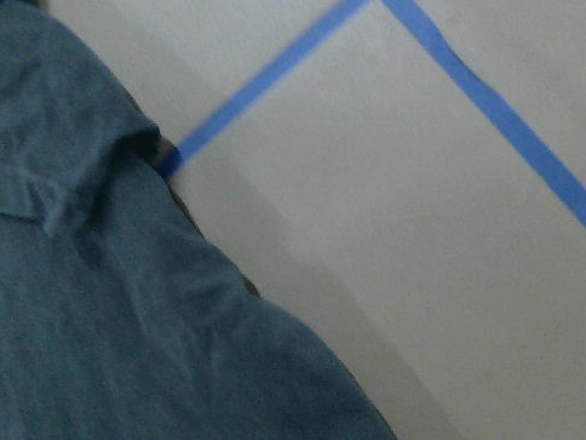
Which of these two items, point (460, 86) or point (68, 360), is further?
point (68, 360)

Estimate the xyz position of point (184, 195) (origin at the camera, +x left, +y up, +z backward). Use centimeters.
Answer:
(5.1, 1.1, -26.5)

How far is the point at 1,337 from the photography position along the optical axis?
0.28m

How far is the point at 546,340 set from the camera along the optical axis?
0.709 feet

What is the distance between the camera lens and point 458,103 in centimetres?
23.2

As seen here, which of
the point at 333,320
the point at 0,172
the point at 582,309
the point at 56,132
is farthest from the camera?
the point at 0,172

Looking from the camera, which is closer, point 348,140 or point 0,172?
point 348,140

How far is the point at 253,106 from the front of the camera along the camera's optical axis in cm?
25.8

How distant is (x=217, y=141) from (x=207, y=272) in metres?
0.06

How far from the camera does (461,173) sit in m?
0.23

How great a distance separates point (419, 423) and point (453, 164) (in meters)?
0.11

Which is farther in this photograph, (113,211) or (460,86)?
(113,211)

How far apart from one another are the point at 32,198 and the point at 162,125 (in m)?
0.07

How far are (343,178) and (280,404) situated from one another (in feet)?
0.33

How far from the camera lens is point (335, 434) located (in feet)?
0.75

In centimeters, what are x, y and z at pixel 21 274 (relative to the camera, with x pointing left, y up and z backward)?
(13.7, -2.7, -28.3)

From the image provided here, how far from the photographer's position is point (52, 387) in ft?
0.90

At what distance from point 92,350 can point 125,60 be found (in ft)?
0.47

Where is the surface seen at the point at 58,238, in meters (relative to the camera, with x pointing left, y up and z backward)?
(0.115, -0.009, -0.277)

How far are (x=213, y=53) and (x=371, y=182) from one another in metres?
0.10

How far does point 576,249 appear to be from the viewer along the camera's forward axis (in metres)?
0.21

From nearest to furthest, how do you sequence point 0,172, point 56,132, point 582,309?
1. point 582,309
2. point 56,132
3. point 0,172

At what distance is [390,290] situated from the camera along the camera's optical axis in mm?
235
